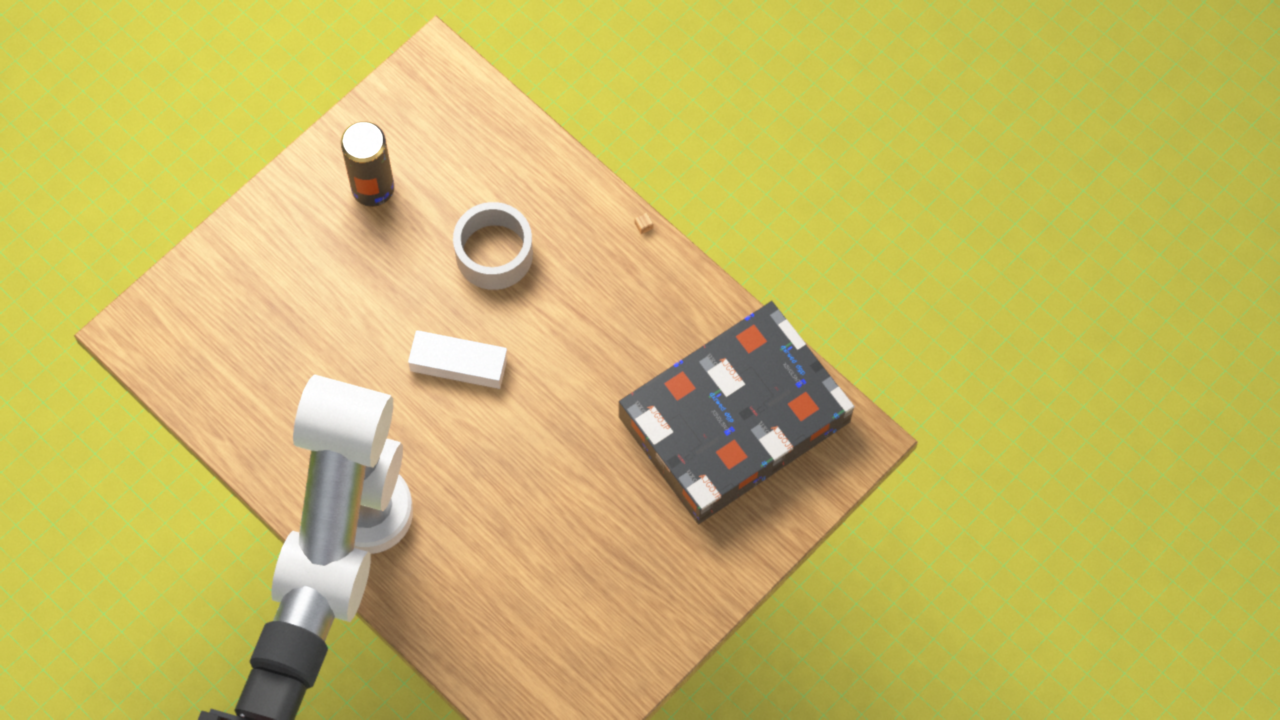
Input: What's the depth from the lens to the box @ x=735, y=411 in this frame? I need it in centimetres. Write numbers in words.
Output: two hundred ninety-seven centimetres
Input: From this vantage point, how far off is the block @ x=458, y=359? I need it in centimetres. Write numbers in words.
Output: three hundred two centimetres
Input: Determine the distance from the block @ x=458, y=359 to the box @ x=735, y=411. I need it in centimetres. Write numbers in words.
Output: thirty-three centimetres
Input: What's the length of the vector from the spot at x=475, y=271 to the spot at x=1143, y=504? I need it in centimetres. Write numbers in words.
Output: one hundred thirty centimetres
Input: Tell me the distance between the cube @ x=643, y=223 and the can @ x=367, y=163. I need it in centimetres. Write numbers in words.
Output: thirty-four centimetres
